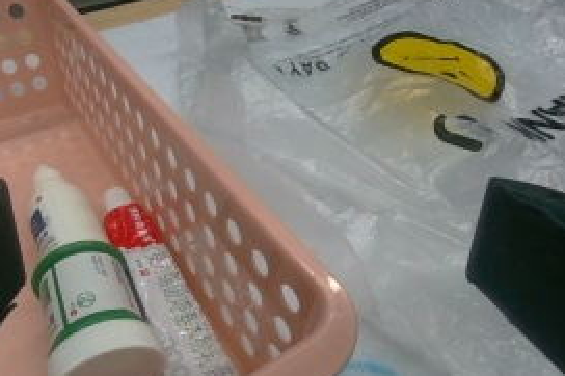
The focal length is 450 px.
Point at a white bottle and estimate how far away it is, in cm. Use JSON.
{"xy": [106, 358], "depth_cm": 15.1}
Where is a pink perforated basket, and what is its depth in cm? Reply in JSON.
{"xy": [30, 100], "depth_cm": 30.5}
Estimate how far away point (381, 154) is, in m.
0.282
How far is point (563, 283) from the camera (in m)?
0.065
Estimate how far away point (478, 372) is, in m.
0.184
